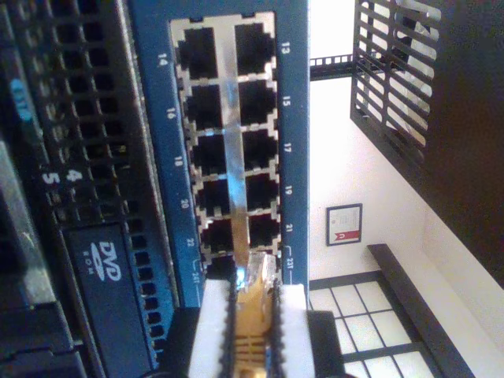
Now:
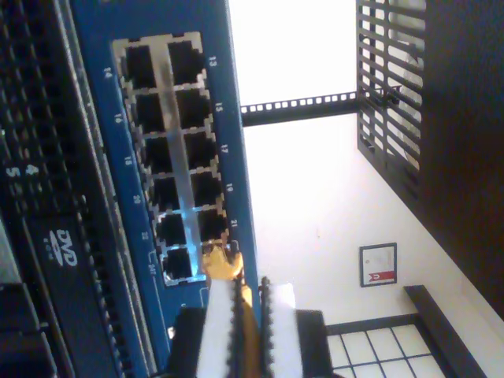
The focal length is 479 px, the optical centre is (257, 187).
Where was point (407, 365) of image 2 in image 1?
[370, 319]
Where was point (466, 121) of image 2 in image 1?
[488, 100]
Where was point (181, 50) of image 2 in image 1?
[250, 34]
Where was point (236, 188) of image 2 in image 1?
[296, 191]
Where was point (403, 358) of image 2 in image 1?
[366, 313]
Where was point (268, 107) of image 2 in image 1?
hidden
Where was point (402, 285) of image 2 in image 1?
[366, 244]
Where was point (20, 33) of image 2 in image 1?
[66, 11]
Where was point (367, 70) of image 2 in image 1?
[364, 35]
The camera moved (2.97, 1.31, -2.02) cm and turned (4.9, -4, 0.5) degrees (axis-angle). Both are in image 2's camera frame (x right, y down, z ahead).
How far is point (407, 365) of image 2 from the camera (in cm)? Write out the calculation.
Same point in image 1: (370, 319)
Lens distortion: small
Without the rotation = (370, 319) rotated by (-4.9, 4, -0.5) degrees = (411, 366)
Parallax in x = 411 − 407 = 4 px, too small to triangulate
Depth by eye ≈ 436.4 cm
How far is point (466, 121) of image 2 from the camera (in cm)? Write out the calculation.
Same point in image 1: (488, 100)
Lens distortion: small
Without the rotation = (488, 100) rotated by (-4.9, 4, -0.5) degrees = (527, 137)
Parallax in x = 527 − 466 = 61 px
Pixels from centre = 527 − 257 = 270 px
Depth = (focal length × move right − pixels from centre × move ahead) ÷ parallax = (479 × 2.97 − 270 × (-2.02)) ÷ 61 = (1422.63 − (-545.4)) ÷ 61 = 1968.03 ÷ 61 = 32.3 cm
